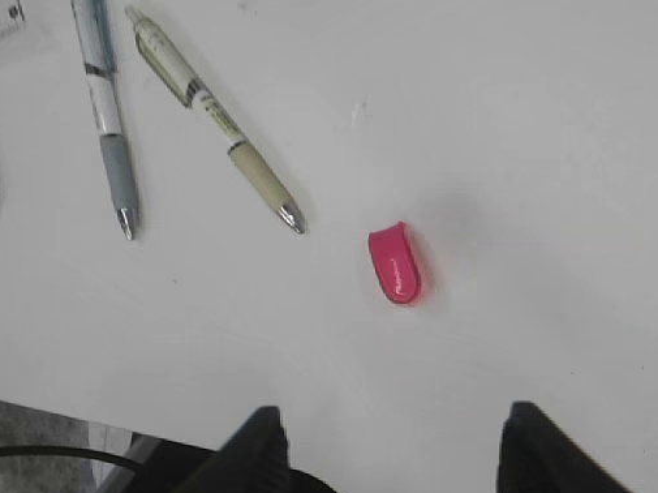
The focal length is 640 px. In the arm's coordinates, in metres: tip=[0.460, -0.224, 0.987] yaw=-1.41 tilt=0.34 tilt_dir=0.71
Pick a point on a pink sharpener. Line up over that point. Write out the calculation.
Pink sharpener: at (396, 264)
Where the gripper would land: (457, 285)
Error right in the picture ≈ -0.025 m
Error up in the picture ≈ 0.014 m
Picture right, in the arm's axes = (cos(yaw), sin(yaw)) = (cos(-1.41), sin(-1.41)) = (0.160, -0.987)
Picture up, in the arm's axes = (-sin(yaw), cos(yaw)) = (0.987, 0.160)
Move = error right × picture right + error up × picture up = -0.025 × (0.160, -0.987) + 0.014 × (0.987, 0.160) = (0.010, 0.027) m
New position = tip + move = (0.460, -0.224) + (0.010, 0.027) = (0.470, -0.197) m
Distance to move = √(0.010² + 0.027²) = 0.029 m
Lined up already (within 0.02 m)? 0.029 ≥ 0.02, so no
